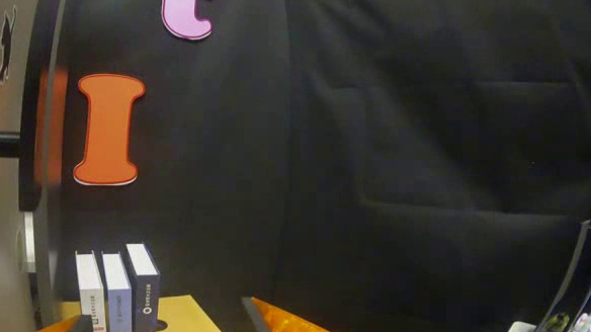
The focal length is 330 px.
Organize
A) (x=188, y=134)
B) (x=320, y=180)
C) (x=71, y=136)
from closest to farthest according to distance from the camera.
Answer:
(x=71, y=136) < (x=188, y=134) < (x=320, y=180)

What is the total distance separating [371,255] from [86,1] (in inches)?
42.82

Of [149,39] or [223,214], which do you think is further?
[223,214]

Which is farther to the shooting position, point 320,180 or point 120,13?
point 320,180

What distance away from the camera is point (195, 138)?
0.81 m

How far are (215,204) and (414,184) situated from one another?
1.832 feet

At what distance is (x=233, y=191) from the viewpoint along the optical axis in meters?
0.89

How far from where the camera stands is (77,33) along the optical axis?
1.918ft

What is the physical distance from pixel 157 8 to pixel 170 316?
3.034 ft

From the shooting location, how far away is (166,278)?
77.6cm

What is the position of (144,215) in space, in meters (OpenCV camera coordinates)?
(-0.372, 0.142, 0.727)

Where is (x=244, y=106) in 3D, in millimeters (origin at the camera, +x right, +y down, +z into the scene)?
(-140, -192, 904)

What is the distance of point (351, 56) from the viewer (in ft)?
3.14

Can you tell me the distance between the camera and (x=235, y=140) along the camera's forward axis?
0.89 meters

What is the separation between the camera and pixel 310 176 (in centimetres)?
99.2

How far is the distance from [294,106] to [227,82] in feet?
0.83

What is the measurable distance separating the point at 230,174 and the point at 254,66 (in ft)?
1.23

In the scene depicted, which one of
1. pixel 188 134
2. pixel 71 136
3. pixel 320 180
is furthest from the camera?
pixel 320 180

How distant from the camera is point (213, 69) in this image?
840mm

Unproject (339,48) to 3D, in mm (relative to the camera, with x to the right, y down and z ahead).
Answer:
(171, -414, 976)

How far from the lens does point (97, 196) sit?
2.118 feet

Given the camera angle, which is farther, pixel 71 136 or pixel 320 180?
pixel 320 180

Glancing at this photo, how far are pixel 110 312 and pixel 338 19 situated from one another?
42.68 inches
